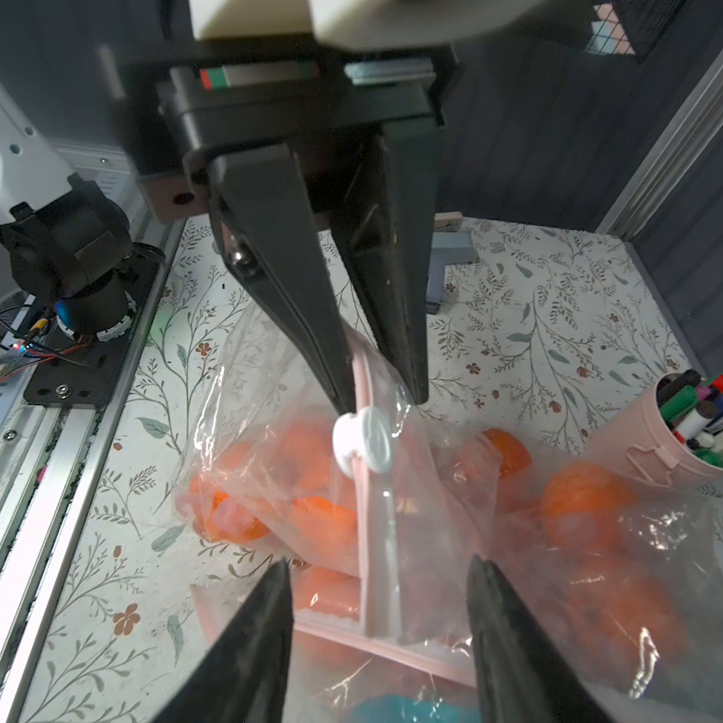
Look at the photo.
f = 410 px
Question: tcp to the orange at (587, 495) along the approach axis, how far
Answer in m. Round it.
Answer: Roughly 0.17 m ahead of the tips.

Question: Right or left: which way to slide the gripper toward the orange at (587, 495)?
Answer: The orange at (587, 495)? right.

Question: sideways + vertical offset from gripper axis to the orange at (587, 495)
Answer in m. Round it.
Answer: Move 0.15 m right and 0.14 m down.

